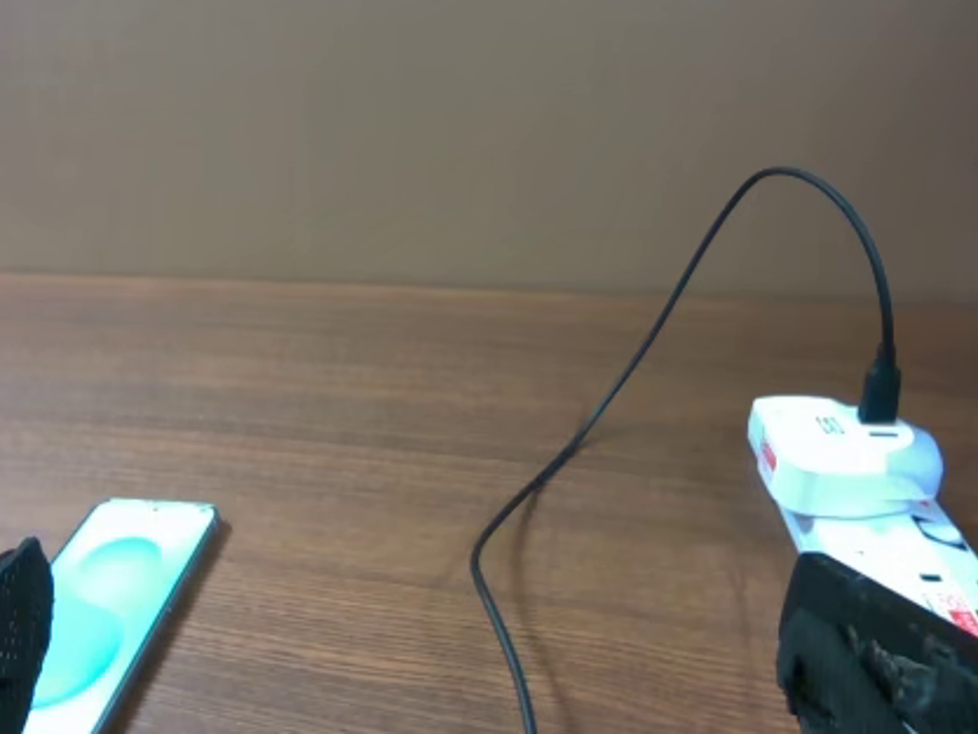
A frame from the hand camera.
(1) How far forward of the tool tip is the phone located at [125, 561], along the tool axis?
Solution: ~20.2 centimeters
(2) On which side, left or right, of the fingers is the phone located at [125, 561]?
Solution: Left
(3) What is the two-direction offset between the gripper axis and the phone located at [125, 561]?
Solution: Left: 13.8 centimeters / down: 18.4 centimeters
